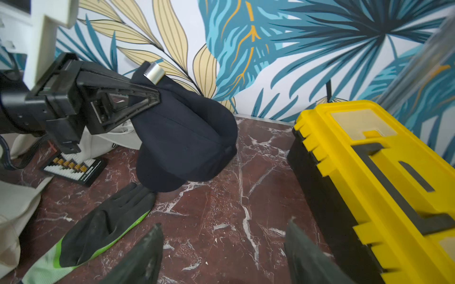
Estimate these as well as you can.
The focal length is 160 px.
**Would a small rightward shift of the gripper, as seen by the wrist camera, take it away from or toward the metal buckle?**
away from

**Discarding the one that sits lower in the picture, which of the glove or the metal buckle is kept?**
the metal buckle

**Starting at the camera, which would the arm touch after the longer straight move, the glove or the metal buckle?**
the glove

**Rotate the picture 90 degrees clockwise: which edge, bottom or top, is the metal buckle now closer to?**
top

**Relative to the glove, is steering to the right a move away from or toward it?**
away from

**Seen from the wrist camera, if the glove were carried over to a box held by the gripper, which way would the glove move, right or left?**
right

